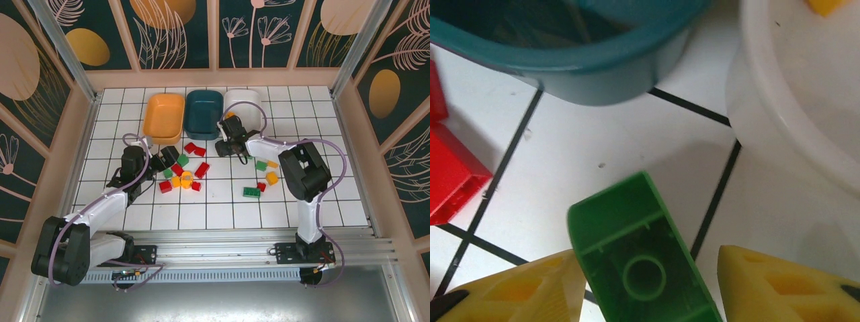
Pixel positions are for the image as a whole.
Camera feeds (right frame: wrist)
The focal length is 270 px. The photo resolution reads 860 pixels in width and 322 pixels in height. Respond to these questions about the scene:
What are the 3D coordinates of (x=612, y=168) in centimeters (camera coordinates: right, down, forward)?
(-1.5, 0.2, 12.6)

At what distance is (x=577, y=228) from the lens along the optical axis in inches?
3.49

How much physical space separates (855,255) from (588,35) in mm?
161

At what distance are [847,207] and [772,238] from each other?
1.46 inches

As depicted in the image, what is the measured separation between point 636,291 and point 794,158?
0.093m

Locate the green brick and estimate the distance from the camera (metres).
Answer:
(638, 262), 0.082 metres

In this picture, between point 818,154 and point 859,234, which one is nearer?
point 818,154

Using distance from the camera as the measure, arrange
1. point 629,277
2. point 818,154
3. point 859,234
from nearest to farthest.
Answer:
point 818,154
point 629,277
point 859,234

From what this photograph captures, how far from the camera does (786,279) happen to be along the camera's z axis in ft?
0.229

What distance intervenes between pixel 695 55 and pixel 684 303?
0.358 feet

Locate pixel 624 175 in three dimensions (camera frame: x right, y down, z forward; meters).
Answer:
(-0.010, 0.005, 0.125)

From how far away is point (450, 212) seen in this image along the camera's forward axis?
0.122 metres

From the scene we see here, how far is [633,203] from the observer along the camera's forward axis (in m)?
0.093

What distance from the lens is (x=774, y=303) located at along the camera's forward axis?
56 mm

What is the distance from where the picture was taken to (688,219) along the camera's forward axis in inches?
4.81

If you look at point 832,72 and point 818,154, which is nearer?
point 818,154

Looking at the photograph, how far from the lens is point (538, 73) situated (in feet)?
0.209

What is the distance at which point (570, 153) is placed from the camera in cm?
12.7
